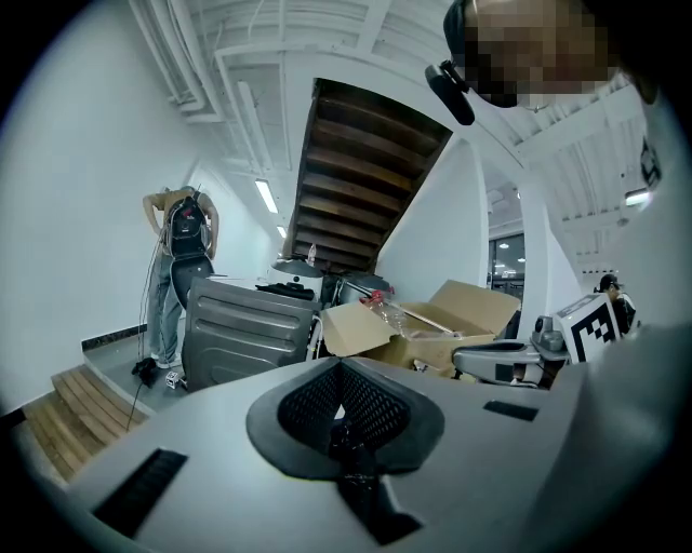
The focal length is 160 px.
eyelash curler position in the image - Not visible
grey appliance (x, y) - (244,325)
